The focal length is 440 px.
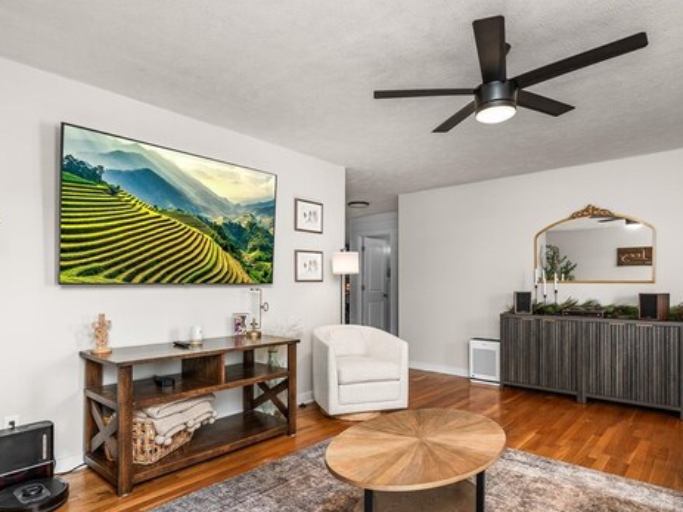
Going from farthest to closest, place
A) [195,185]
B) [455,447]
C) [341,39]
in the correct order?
[195,185]
[341,39]
[455,447]

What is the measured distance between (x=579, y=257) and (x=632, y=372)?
133 cm

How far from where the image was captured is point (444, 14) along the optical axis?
2.18 meters

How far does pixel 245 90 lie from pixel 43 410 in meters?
2.44

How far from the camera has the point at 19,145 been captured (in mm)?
2600

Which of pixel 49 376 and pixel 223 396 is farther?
pixel 223 396

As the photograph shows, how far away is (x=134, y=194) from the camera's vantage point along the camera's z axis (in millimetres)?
3027

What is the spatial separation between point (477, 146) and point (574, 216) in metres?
1.64

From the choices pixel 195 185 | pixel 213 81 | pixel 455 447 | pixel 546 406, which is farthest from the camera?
pixel 546 406

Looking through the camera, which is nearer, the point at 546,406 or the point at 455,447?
the point at 455,447

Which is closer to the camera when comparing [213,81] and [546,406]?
[213,81]

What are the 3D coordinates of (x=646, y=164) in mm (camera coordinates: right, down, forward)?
(3119, -926, 4634)

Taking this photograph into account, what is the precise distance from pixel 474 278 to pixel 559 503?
358 centimetres

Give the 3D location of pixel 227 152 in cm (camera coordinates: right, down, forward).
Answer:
(-99, -89, 377)

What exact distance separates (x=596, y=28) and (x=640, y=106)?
4.55ft

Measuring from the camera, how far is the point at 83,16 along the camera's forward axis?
216 cm

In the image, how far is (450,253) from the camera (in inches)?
235

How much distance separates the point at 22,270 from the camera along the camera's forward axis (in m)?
2.57

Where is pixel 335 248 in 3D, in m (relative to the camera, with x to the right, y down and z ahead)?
(-0.07, -0.07, 4.85)

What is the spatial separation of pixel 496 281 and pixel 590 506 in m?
3.43

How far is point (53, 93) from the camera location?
2749 mm

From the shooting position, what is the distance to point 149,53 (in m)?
2.52

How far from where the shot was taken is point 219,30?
7.54 ft
